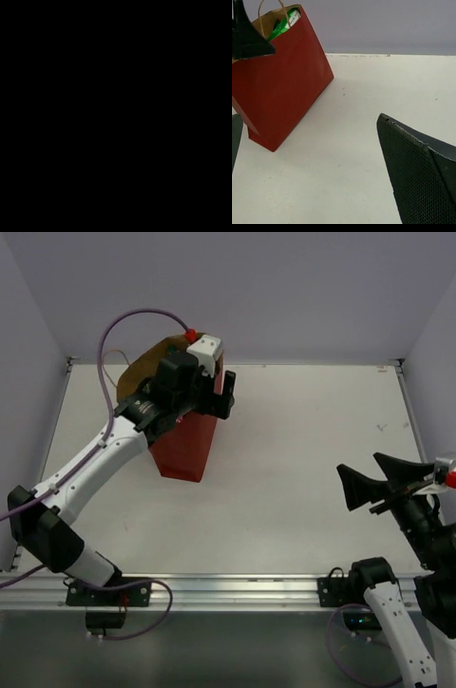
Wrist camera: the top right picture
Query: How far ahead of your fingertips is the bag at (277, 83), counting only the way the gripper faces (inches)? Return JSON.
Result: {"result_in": 11.2}
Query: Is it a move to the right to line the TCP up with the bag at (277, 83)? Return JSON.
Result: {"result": false}
